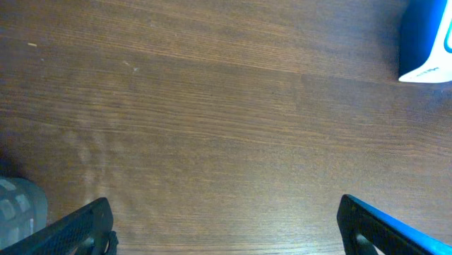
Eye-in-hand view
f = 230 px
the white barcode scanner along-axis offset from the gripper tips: 0.254 m.
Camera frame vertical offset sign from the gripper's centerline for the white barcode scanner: Up.
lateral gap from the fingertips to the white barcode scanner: 0.263 m right.
